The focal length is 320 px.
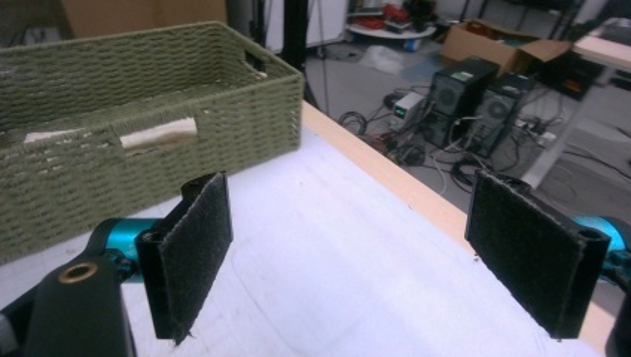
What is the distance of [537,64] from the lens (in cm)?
232.2

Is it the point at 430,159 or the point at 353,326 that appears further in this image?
the point at 430,159

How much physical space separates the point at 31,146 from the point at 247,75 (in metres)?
0.33

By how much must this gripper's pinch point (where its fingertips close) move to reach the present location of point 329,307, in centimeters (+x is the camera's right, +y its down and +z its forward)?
(0.5, 12.0, 20.5)

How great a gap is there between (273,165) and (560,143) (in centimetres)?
164.3

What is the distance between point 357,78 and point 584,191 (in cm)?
146.4

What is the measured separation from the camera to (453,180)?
4.961 feet

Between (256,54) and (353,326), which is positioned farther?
(256,54)

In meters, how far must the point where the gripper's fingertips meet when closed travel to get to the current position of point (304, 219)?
0.29

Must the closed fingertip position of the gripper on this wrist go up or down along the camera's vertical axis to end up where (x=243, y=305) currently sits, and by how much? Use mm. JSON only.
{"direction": "down", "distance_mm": 117}

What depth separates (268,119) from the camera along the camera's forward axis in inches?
17.22

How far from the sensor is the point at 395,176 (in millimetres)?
496

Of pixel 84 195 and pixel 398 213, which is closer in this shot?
pixel 84 195

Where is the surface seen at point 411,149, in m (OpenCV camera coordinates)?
(0.472, -0.139, 1.584)

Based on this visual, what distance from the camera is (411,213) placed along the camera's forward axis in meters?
0.42

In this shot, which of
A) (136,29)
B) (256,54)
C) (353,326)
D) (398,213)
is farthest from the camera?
(136,29)

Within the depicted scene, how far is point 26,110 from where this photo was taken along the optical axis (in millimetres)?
469

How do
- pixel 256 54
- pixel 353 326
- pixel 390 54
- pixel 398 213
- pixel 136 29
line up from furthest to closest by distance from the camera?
pixel 390 54 → pixel 136 29 → pixel 256 54 → pixel 398 213 → pixel 353 326

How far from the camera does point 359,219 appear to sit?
15.98 inches

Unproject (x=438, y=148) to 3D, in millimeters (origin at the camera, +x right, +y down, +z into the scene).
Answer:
(643, -156, 1687)

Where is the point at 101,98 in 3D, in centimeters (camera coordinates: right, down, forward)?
(-34.7, -12.9, 52.3)

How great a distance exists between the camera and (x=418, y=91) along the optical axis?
220.8cm

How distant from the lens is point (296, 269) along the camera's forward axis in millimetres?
345

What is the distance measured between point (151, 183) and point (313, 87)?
1853 mm

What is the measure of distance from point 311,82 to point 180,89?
5.436ft

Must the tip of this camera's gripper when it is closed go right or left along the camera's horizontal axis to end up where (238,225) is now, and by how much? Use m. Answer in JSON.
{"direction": "left", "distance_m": 0.100}

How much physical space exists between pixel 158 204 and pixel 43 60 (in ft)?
0.91
